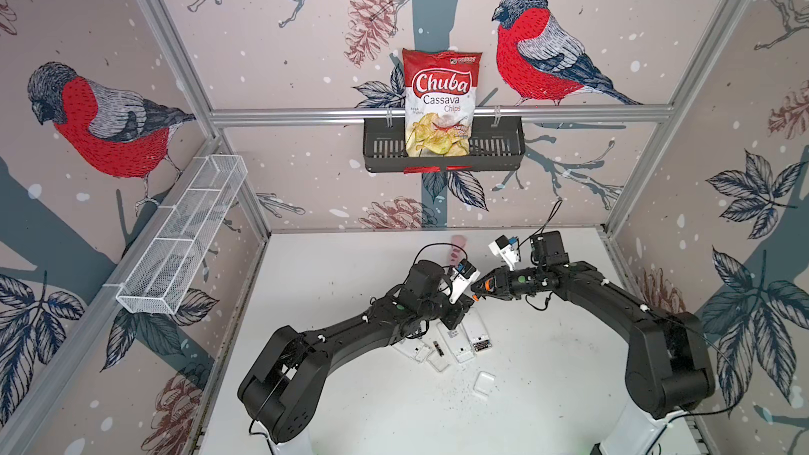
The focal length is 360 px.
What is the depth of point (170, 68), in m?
0.834
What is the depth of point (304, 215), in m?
1.236
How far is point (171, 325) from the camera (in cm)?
83.2
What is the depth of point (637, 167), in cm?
108.2
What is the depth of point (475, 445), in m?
0.821
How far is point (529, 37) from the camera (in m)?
0.846
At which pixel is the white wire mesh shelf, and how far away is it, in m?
(159, 277), 0.720 m
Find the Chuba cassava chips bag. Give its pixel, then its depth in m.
(440, 89), 0.841 m
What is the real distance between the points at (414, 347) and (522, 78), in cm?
73.5
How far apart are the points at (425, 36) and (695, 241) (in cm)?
81.5
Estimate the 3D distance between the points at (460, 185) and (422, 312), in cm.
57.5
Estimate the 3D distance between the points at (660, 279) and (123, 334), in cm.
129.2
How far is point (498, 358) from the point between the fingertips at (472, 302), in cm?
18.3
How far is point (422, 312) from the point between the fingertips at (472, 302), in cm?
18.5
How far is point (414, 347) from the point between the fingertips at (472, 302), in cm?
20.5
